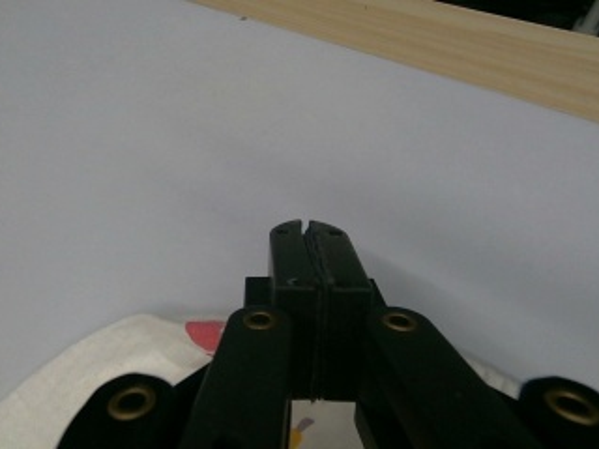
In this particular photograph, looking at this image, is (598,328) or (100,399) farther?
(598,328)

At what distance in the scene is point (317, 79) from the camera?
8.03 inches

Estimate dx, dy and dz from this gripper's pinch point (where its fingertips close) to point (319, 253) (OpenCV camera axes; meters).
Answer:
(0.005, 0.000, -0.023)

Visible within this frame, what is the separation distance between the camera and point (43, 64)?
0.733 feet

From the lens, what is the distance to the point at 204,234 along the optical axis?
157mm

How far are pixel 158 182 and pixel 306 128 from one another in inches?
2.77

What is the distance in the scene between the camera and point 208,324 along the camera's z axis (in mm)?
134

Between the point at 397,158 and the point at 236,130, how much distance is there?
0.240 ft

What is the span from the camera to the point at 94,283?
14.6cm

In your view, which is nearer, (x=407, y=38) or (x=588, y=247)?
(x=588, y=247)

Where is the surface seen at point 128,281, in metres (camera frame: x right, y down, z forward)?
(-0.064, 0.021, 0.146)

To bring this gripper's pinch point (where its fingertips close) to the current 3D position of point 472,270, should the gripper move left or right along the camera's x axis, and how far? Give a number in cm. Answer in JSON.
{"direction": "right", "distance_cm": 6.1}

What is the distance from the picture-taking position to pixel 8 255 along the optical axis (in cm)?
15.4

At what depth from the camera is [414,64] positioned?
242 millimetres

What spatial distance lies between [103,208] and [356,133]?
0.114m

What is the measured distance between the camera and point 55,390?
124mm

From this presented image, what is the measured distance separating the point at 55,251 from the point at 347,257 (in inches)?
4.99

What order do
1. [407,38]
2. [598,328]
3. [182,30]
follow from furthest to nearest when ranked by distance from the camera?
[407,38] > [182,30] > [598,328]

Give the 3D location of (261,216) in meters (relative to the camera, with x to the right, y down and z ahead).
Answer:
(-0.015, -0.003, 0.161)

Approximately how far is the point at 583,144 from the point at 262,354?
173 millimetres

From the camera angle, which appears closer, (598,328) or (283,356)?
(283,356)

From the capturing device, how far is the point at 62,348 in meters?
0.133

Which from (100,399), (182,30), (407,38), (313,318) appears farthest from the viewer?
(407,38)

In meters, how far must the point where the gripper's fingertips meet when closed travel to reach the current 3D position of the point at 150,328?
0.060

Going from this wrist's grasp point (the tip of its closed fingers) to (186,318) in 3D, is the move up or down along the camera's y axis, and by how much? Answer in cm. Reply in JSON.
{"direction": "down", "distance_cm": 2.6}

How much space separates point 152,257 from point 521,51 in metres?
0.233

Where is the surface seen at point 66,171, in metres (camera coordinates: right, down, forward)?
(-0.107, -0.025, 0.178)
